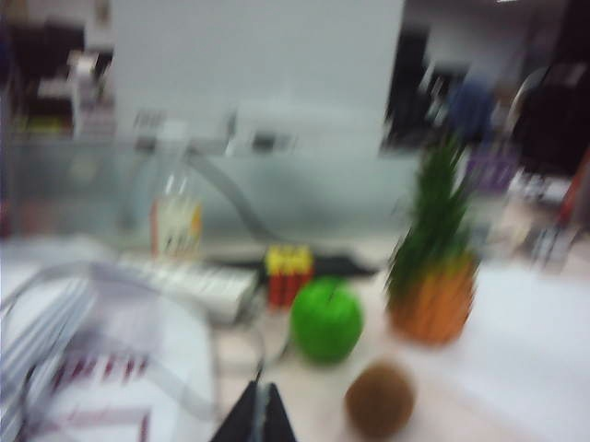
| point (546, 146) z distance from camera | 1.102 m |
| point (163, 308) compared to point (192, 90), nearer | point (163, 308) |
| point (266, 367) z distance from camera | 0.430 m |
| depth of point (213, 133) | 0.827 m |
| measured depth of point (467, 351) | 0.487 m |
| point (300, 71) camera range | 0.804 m |
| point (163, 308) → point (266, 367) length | 0.124 m |
